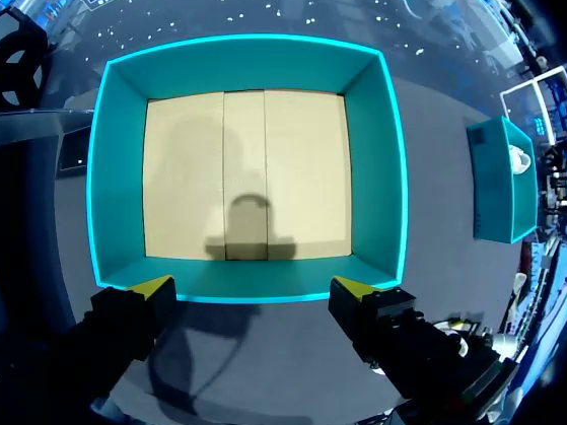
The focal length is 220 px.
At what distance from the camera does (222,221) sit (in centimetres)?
32.5

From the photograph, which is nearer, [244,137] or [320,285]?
[320,285]

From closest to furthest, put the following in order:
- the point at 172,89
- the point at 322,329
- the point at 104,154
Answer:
the point at 104,154, the point at 172,89, the point at 322,329

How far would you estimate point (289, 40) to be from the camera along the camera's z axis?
0.633ft

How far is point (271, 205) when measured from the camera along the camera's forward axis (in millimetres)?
334

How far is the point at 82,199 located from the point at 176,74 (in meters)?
0.309

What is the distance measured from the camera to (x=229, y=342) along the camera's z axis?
34.2cm

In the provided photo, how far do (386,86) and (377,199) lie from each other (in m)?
0.148

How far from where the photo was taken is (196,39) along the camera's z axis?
0.581ft

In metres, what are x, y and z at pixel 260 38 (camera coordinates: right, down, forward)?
(-0.021, -0.201, 0.187)

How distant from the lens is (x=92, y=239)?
0.573 ft

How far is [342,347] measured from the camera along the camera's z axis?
1.226 ft

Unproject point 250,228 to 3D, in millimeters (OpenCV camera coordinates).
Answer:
(-52, 25, 331)

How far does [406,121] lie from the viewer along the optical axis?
0.365 meters

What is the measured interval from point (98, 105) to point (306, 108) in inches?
12.42

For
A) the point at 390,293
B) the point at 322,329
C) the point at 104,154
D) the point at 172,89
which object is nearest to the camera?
the point at 390,293

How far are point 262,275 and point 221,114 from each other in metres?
0.255

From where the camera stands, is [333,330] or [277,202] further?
[333,330]

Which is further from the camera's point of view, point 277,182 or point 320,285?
point 277,182

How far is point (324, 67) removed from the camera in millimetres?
253

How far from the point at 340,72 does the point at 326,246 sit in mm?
278

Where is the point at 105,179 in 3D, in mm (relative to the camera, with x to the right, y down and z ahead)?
(-223, -41, 201)

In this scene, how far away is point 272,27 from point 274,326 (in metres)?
0.576
